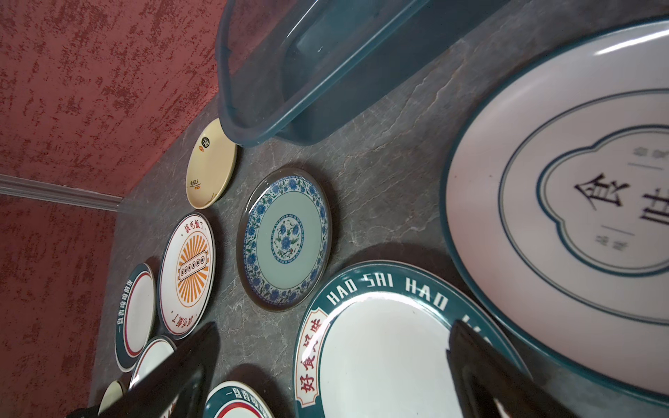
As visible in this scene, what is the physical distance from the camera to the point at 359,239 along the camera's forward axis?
22.4cm

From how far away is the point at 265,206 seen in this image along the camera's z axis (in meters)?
0.308

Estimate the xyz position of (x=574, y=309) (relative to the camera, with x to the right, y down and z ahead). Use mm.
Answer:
(135, 55, 129)

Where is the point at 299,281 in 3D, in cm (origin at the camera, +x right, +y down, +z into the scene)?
(-3.3, 7.8, 25.1)

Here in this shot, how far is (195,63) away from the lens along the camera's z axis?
1.498 feet

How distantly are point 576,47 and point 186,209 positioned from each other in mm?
543

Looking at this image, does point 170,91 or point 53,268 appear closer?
point 170,91

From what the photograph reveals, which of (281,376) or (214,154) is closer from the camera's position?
(281,376)

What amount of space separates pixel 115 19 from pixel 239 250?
403 mm

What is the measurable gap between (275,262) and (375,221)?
0.433 ft

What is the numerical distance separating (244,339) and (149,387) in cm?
25.5

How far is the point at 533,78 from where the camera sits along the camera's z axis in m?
0.155

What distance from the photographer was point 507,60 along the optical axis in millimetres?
181

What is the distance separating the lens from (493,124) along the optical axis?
16.5 cm

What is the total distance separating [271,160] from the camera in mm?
328

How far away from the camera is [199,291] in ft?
1.177

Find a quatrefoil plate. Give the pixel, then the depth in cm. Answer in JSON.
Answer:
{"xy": [564, 188], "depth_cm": 14.3}

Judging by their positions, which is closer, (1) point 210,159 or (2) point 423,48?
(2) point 423,48
